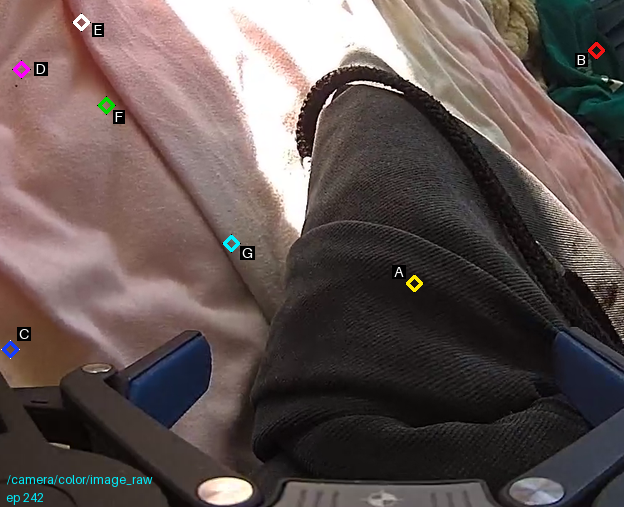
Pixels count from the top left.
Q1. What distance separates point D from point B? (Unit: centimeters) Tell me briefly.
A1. The distance is about 168.2 cm.

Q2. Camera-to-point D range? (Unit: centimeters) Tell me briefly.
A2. 17.2 cm from the camera.

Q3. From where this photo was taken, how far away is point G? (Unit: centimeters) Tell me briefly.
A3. Close to 20.8 cm.

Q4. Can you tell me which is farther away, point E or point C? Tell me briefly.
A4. Point E lies farther out.

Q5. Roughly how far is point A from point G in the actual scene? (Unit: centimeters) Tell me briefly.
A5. Estimated: 8.8 cm.

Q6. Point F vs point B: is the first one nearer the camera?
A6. Yes.

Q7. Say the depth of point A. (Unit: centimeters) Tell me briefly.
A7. Close to 14.6 cm.

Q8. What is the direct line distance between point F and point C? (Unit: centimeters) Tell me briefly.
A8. roughly 10.2 cm

